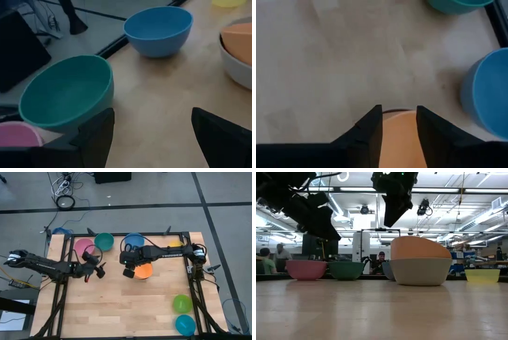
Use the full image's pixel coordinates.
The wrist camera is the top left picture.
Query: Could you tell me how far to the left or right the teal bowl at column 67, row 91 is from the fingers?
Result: For the teal bowl at column 67, row 91: 16.5 cm left.
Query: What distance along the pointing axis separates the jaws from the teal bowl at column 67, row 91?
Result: Estimated 20.9 cm.
